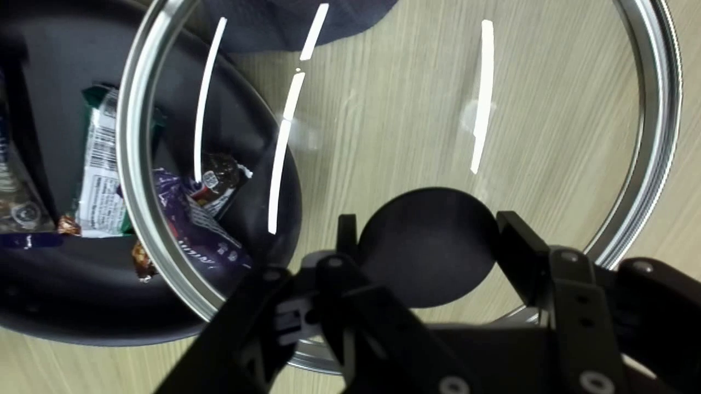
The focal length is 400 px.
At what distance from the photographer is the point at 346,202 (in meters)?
0.37

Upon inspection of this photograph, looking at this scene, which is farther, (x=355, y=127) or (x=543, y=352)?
(x=355, y=127)

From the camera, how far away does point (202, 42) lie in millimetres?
225

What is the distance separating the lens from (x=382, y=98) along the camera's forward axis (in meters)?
0.32

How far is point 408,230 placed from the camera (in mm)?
151

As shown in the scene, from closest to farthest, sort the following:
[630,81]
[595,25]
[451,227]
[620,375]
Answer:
[620,375]
[451,227]
[595,25]
[630,81]

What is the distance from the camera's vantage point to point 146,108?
18.9cm

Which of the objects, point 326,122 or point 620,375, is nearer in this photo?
point 620,375

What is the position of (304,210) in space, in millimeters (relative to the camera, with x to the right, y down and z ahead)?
(-44, 12, 367)

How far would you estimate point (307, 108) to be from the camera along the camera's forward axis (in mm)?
315

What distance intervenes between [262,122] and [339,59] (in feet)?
0.24

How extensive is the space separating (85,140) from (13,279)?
0.14m

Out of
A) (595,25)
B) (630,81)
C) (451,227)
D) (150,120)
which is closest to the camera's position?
(451,227)

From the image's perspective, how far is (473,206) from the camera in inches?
5.87

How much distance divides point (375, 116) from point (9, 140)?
262mm

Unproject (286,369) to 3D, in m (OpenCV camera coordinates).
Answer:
(-0.082, 0.210, 0.492)

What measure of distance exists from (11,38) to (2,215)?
13.0 cm

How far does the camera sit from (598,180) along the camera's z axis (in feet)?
1.30

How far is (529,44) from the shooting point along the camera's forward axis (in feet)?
1.02

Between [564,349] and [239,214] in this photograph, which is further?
[239,214]

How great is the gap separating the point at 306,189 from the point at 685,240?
0.44 m

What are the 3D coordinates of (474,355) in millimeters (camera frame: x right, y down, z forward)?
(27, 35, 89)

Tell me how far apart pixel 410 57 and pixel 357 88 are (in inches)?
1.80
